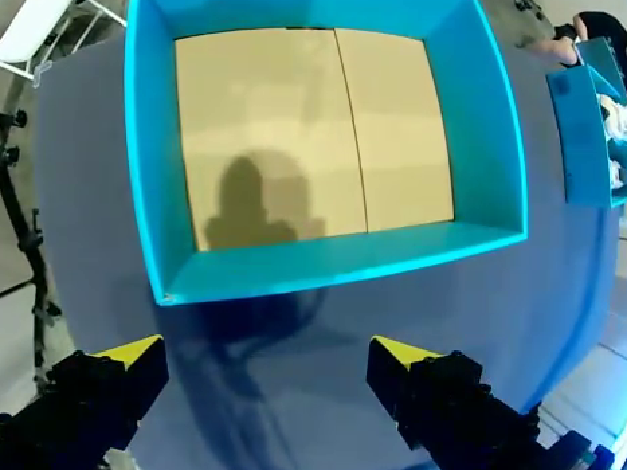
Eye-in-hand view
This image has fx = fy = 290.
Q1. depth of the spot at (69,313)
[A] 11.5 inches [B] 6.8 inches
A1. [A] 11.5 inches

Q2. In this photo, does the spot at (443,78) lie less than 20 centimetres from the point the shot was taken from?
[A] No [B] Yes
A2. [A] No

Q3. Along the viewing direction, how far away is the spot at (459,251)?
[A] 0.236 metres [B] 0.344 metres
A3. [A] 0.236 metres

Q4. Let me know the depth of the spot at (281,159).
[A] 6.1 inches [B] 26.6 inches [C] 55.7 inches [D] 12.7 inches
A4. [D] 12.7 inches

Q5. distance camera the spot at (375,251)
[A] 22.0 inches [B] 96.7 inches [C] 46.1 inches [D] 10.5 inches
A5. [D] 10.5 inches

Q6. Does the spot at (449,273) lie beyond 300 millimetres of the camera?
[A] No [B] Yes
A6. [B] Yes

